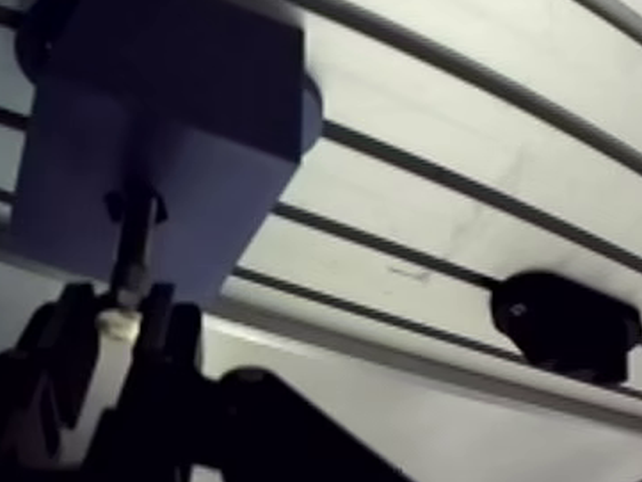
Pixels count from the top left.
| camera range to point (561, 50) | 234 millimetres |
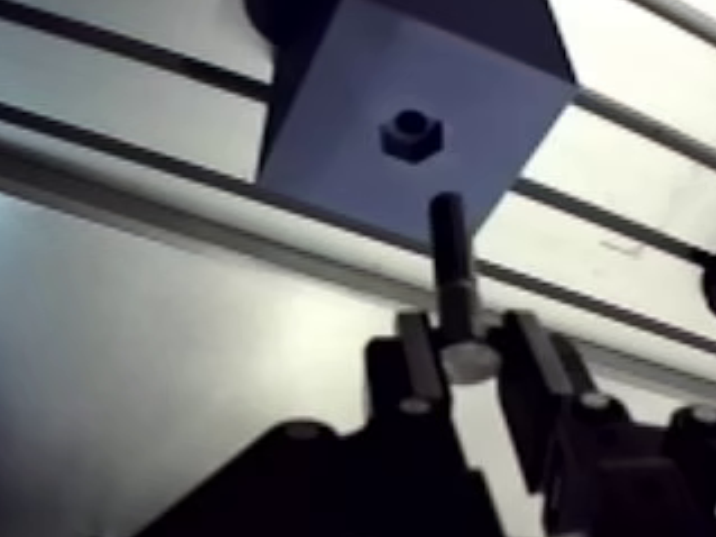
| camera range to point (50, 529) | 572 millimetres |
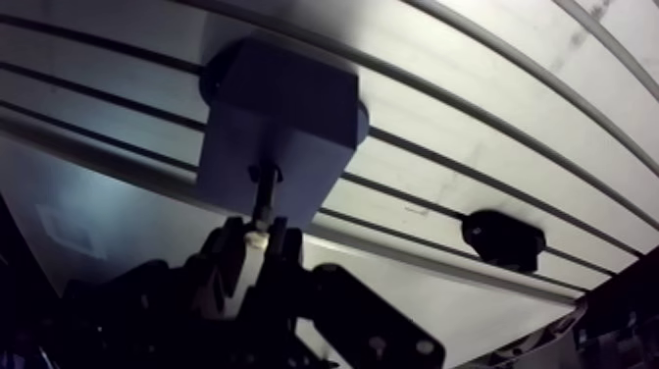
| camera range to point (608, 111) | 217 millimetres |
